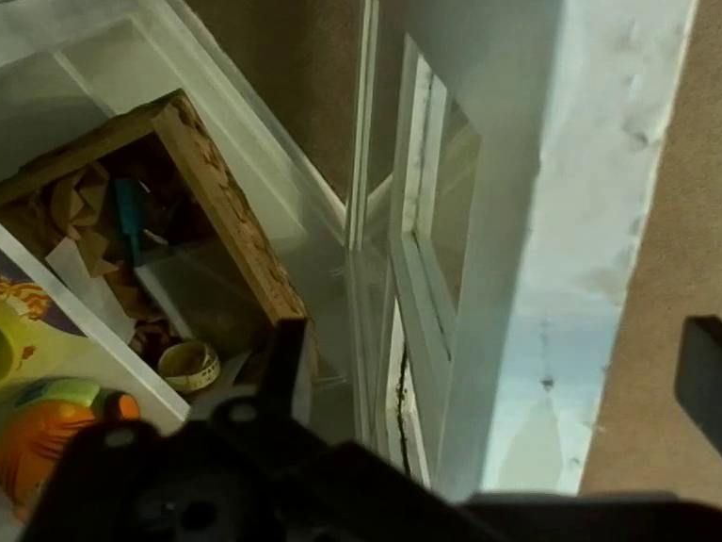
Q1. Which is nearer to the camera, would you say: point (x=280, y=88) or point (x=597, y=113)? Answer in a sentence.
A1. Looking at point (x=280, y=88) and point (x=597, y=113), the camera sits closer to point (x=597, y=113).

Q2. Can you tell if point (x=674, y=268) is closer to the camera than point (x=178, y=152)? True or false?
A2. false

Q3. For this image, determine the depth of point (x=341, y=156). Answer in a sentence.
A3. Point (x=341, y=156) lies at roughly 111.7 cm from the camera.

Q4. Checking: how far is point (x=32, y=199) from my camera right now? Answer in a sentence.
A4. From the viewpoint of this photo, point (x=32, y=199) is 62.1 cm away.

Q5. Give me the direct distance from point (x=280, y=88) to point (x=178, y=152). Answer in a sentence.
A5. Measured point to point, point (x=280, y=88) and point (x=178, y=152) are 53.2 cm apart.

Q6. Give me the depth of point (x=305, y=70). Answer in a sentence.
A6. Relative to the camera, point (x=305, y=70) sits at a depth of 105.4 cm.

